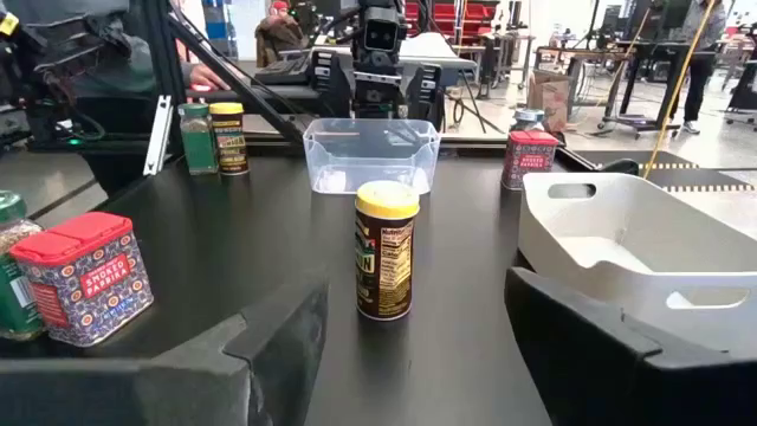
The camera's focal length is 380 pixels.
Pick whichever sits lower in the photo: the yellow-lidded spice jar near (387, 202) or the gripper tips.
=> the gripper tips
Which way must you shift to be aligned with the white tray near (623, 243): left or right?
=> right
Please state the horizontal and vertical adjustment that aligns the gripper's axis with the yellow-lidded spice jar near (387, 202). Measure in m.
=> left by 0.009 meters and down by 0.035 meters
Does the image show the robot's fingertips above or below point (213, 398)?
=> above
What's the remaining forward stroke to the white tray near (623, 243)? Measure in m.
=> 0.315 meters
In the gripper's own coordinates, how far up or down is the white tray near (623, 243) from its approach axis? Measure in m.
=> down by 0.131 meters
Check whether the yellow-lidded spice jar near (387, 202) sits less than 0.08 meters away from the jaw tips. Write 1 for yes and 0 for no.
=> 0
